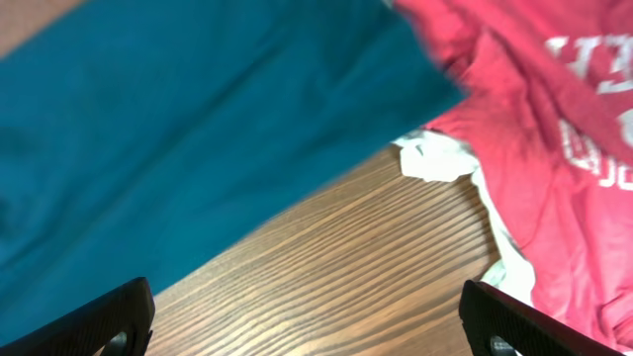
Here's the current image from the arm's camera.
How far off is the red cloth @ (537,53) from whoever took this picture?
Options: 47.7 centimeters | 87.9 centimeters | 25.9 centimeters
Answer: 25.9 centimeters
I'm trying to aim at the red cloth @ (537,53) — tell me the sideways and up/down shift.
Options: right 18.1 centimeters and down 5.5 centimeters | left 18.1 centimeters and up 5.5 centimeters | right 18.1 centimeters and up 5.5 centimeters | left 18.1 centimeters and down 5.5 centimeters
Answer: right 18.1 centimeters and up 5.5 centimeters
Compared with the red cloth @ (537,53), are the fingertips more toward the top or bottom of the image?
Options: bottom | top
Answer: bottom
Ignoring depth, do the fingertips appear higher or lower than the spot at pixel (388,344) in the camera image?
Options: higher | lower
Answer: higher
